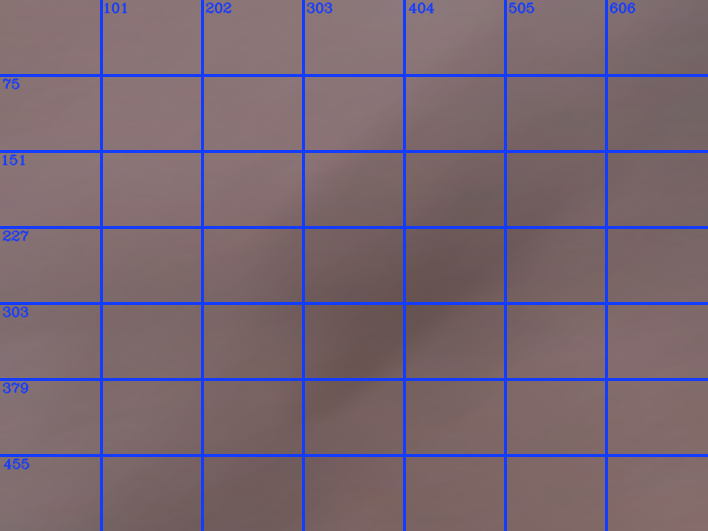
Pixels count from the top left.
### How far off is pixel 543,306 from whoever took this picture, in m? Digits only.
0.228

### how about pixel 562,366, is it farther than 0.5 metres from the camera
no

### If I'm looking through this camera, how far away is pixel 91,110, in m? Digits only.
0.220

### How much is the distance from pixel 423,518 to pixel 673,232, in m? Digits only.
0.084

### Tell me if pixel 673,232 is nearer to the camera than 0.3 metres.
yes

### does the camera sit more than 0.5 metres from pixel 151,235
no

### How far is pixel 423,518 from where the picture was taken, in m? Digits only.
0.236

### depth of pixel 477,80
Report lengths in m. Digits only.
0.220

